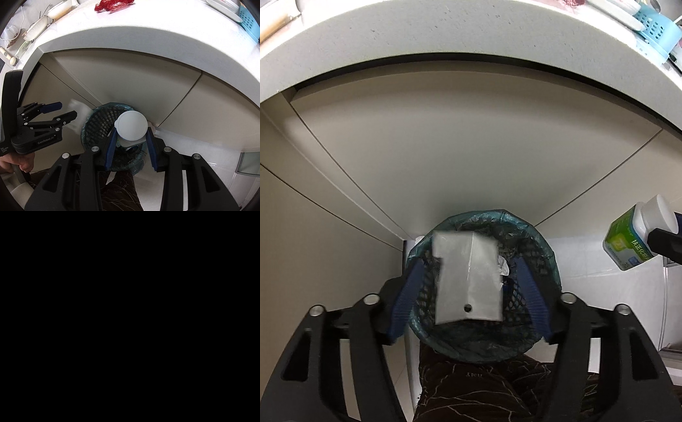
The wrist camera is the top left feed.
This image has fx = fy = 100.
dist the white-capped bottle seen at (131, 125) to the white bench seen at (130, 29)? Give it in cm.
Roughly 10.7cm
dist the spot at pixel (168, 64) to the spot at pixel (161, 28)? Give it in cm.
Roughly 7.3cm
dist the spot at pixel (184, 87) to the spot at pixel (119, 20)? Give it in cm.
Roughly 16.1cm
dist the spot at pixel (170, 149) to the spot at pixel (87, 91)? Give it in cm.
Roughly 52.7cm
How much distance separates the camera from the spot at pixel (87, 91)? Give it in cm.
Roughly 50.7cm
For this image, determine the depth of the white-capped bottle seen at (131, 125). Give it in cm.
Roughly 11.1cm
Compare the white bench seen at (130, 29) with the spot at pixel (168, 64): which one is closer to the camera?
The white bench seen at (130, 29)
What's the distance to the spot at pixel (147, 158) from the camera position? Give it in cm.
Roughly 77.1cm
